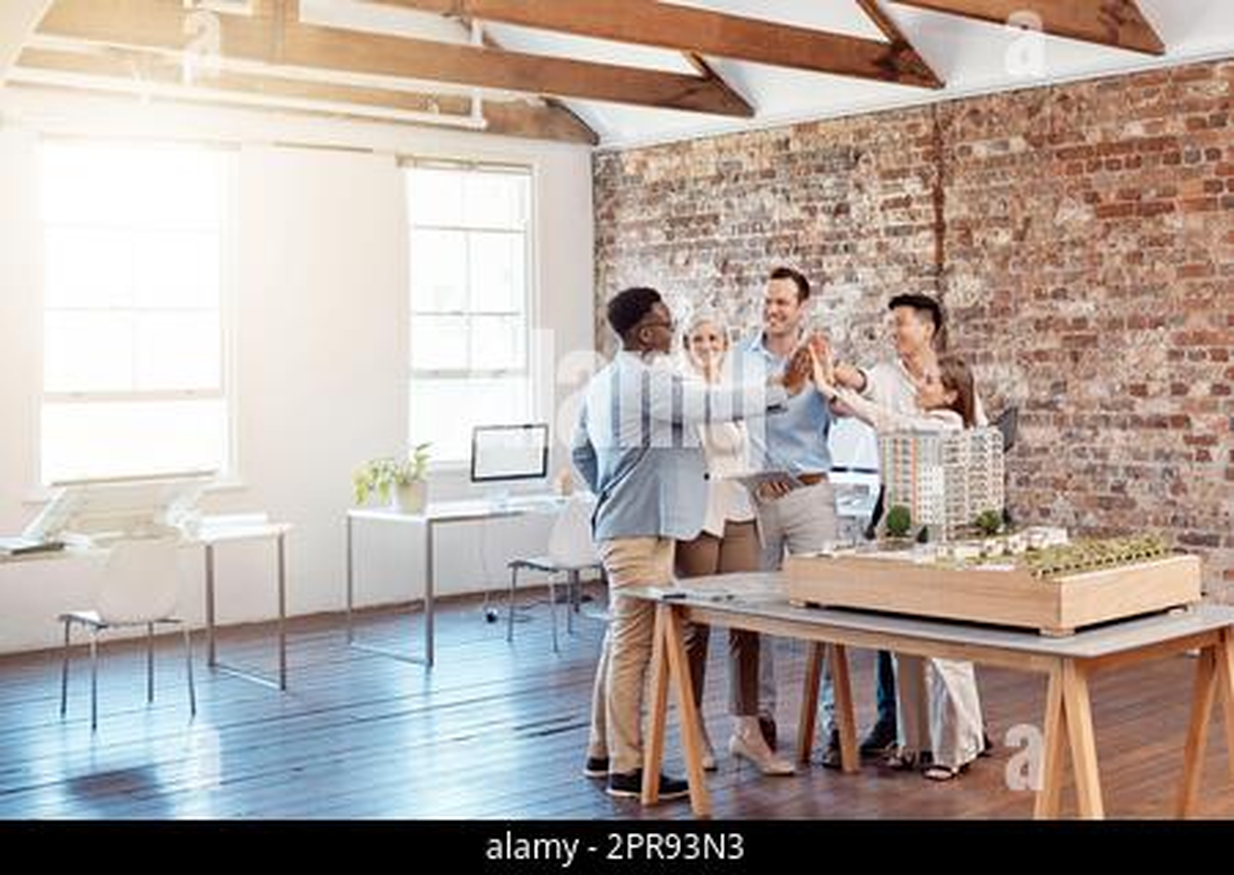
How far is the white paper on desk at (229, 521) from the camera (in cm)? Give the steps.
Endpoints: (197, 522), (269, 519)
Real size ≈ 34.6 cm
Apparent size = √((269 − 197)² + (522 − 519)²) = 72 px
Focal length ≈ 1710 px
Depth = focal length × real size ÷ apparent size = 1710 × 34.6 ÷ 72 = 821.8 cm
